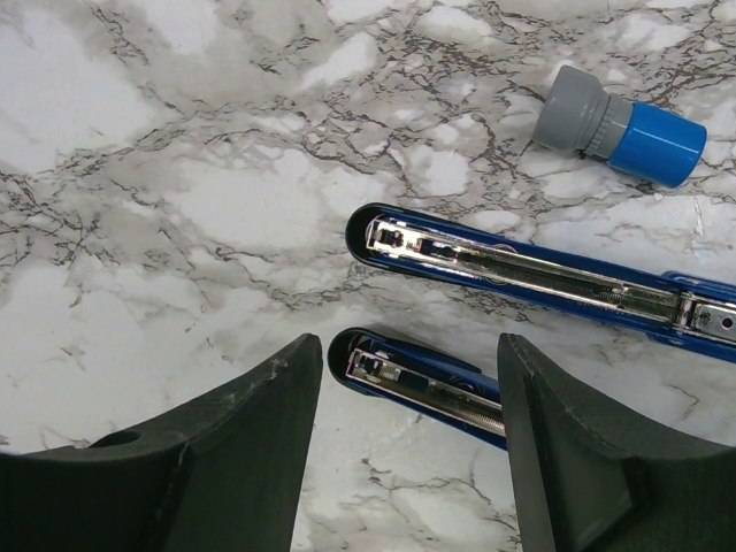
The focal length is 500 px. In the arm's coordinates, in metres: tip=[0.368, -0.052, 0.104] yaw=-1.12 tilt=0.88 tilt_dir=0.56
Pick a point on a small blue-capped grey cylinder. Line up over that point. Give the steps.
Small blue-capped grey cylinder: pixel (636, 137)
Where the gripper would land: (444, 320)
Error right in the image ~ 0.080 m
Error up in the image ~ 0.076 m
Image right, in the arm's axes = (cos(yaw), sin(yaw)) = (cos(-1.12), sin(-1.12)) = (0.436, -0.900)
Image up, in the arm's axes = (-sin(yaw), cos(yaw)) = (0.900, 0.436)
Move = error right * image right + error up * image up = 0.080 * (0.436, -0.900) + 0.076 * (0.900, 0.436) = (0.103, -0.039) m
Goal = tip + move = (0.368, -0.052) + (0.103, -0.039) = (0.471, -0.091) m
Length of the move = sqrt(0.103**2 + (-0.039)**2) = 0.110 m
Already lined up (within 0.02 m)? 0.110 >= 0.02, so no
